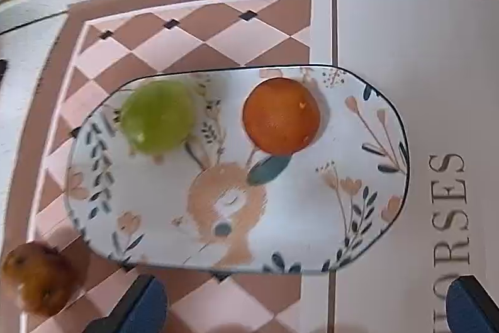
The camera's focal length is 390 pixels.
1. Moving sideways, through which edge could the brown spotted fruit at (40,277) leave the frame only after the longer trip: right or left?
right
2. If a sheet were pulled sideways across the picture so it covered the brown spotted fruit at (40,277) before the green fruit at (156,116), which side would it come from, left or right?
left
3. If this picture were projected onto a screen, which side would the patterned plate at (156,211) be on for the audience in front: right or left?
left
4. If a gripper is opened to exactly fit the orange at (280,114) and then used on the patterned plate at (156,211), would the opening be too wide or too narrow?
too narrow
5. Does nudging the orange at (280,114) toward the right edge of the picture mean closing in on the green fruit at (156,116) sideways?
no
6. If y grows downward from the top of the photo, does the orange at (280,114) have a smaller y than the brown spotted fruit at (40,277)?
yes
